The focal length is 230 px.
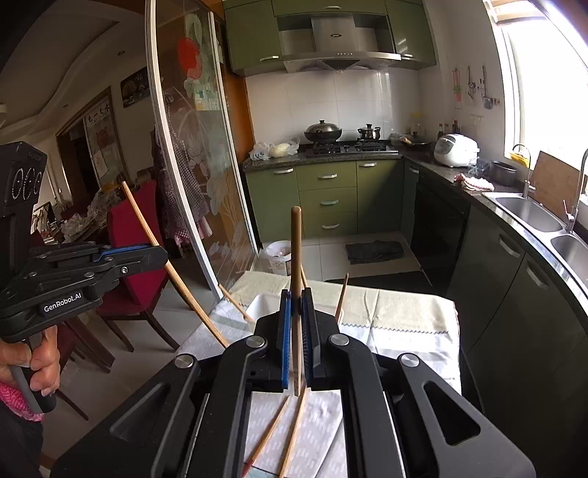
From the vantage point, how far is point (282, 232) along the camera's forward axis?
2024 millimetres

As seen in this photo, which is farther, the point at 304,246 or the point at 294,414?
the point at 304,246

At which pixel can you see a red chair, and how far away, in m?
(133, 289), 0.909 m

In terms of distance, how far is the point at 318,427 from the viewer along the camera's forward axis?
11.26 inches

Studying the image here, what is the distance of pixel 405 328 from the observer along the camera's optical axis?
428 millimetres

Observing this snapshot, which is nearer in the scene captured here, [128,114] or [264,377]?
[264,377]

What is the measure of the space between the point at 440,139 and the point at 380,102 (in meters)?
0.907

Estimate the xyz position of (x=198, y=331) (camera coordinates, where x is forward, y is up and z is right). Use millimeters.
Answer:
(501, -222, -234)

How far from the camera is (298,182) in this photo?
68.58 inches

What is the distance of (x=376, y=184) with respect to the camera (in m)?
1.693

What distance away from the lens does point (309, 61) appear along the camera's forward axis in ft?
4.522

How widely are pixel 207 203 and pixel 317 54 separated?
1.374 meters

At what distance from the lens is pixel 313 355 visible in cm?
7.6

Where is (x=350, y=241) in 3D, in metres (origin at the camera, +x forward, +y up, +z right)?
(2.017, 0.017, 0.530)

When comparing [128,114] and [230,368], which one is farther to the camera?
[128,114]

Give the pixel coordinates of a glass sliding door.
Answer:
[190, 184]

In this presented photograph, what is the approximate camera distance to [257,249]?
2019 mm

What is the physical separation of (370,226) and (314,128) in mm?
967

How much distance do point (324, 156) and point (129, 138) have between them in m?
2.400
